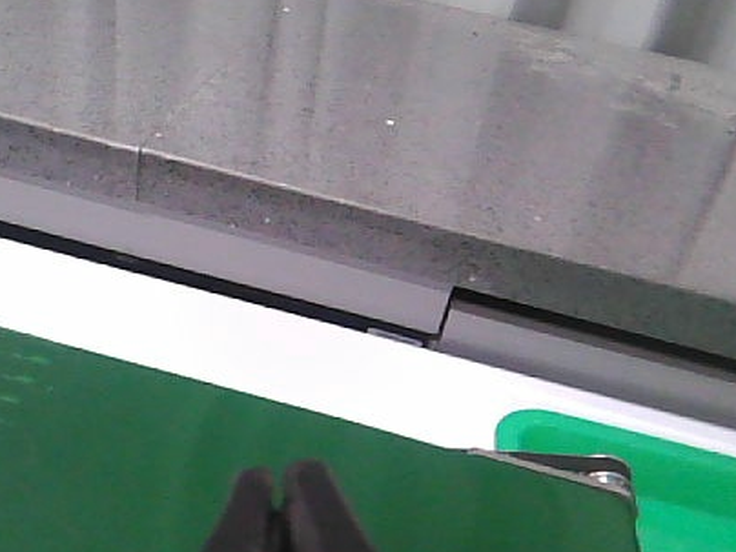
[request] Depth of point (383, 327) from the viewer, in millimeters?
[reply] 628
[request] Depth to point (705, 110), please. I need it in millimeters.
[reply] 927
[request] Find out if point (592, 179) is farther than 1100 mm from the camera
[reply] No
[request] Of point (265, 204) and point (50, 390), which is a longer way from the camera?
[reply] point (265, 204)
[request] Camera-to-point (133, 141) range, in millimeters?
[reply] 581
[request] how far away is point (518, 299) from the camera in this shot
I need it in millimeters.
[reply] 587
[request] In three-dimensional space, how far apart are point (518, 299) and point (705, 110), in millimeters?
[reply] 448
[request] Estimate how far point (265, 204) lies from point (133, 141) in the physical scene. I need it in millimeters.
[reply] 97
